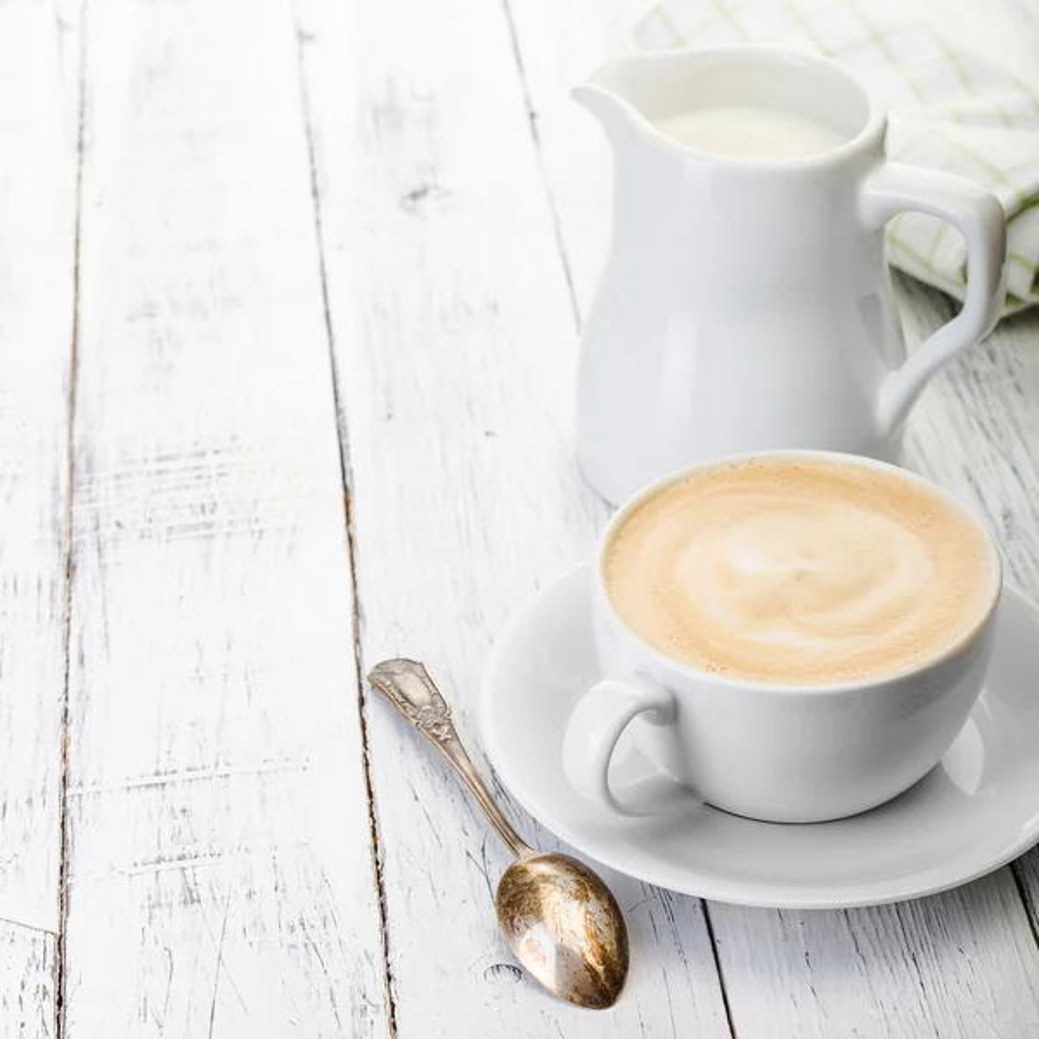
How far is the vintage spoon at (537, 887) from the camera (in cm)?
82.0
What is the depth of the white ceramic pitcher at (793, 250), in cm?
91.1
